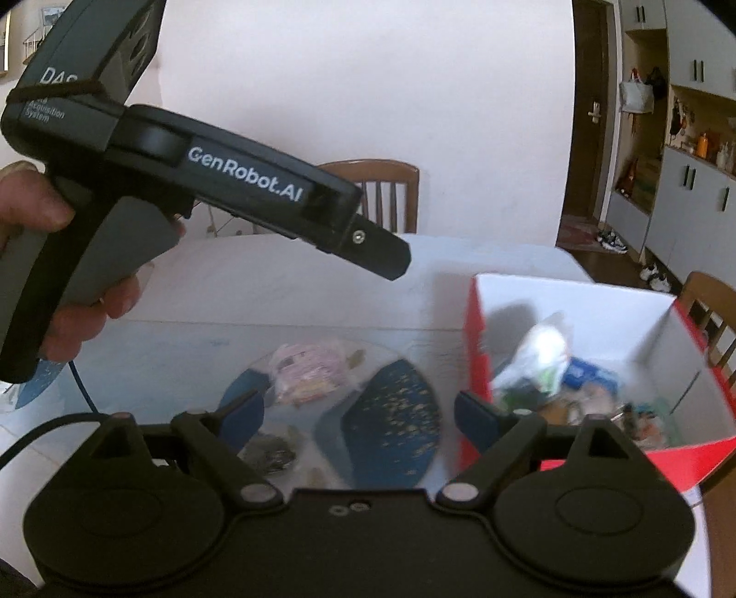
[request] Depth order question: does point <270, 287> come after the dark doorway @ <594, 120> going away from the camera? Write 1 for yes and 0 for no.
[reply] 0
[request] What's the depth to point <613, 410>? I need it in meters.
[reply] 0.212 m.
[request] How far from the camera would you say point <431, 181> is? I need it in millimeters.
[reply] 1205 mm.
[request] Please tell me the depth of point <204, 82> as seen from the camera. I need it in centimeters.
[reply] 101.7 cm.
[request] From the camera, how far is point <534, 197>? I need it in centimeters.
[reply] 117.5 cm.
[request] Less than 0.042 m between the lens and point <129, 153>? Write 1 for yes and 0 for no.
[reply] 0
